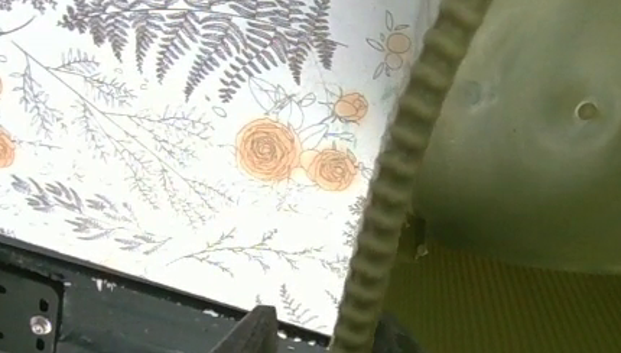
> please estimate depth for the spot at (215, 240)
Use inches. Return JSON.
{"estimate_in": 16.0}
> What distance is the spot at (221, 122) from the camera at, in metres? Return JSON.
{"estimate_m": 0.379}
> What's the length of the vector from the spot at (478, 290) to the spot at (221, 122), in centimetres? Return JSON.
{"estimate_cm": 18.0}
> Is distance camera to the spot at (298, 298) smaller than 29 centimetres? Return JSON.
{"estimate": false}
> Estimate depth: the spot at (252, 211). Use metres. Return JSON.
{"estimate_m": 0.397}
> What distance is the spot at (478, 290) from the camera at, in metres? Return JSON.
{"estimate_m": 0.353}
